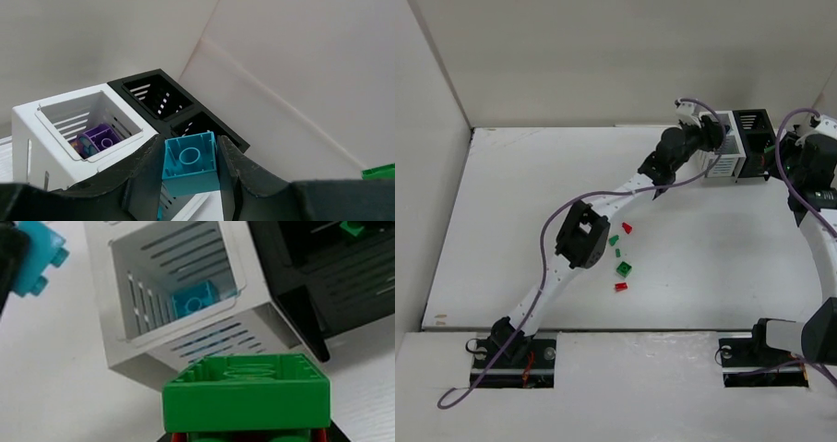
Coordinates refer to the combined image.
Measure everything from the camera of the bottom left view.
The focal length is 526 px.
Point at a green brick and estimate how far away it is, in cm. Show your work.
Location: (248, 392)
Edges: (162, 396), (330, 390)
Size in pixels = sqrt((330 - 162)**2 + (396 - 390)**2) = 168 px
True size ~ 3.2 cm
Distance = focal length * true size / size in pixels = 526 * 3.2 / 168 = 10.0 cm
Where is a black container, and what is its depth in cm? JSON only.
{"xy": [372, 273], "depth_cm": 32.2}
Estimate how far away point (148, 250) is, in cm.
35.7
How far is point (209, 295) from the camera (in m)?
0.411
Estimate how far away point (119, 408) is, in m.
0.453
